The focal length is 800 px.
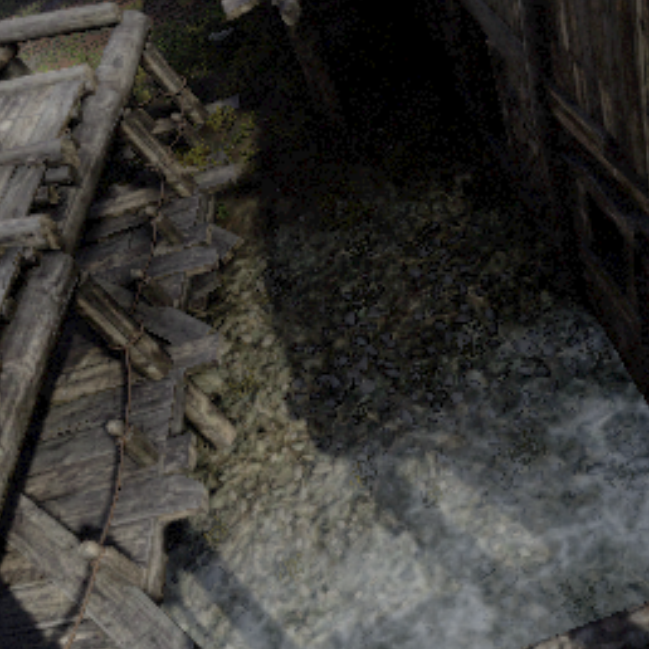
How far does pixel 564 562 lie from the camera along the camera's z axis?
904 centimetres

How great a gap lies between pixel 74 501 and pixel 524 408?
18.5 feet

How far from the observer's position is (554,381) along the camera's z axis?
406 inches

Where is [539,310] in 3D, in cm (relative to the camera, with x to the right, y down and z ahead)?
(296, -21, 1103)

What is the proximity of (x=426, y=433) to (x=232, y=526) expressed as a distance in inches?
113

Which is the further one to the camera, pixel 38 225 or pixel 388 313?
pixel 388 313

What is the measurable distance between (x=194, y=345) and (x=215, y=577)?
299 centimetres

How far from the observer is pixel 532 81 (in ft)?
26.0

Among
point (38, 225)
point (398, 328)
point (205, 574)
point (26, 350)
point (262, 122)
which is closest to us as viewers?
point (26, 350)

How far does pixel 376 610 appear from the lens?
9551 mm

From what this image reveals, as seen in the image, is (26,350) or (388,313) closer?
(26,350)

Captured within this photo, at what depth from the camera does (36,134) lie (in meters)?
10.9

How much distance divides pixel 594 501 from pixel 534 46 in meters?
5.12

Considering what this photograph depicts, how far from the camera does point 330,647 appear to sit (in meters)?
9.53

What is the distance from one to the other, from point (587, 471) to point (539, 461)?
59 cm

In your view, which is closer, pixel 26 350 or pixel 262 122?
pixel 26 350

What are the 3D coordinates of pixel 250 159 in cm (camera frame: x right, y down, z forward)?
(-131, -295, 1415)

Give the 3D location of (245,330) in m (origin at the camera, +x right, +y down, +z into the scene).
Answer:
(-1.24, 0.07, 12.69)

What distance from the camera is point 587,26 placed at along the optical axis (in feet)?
20.8

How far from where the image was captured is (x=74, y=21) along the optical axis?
1376cm

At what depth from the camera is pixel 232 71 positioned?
16.6 meters

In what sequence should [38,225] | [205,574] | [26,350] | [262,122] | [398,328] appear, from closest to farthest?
[26,350]
[38,225]
[205,574]
[398,328]
[262,122]

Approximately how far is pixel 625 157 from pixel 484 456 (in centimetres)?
459
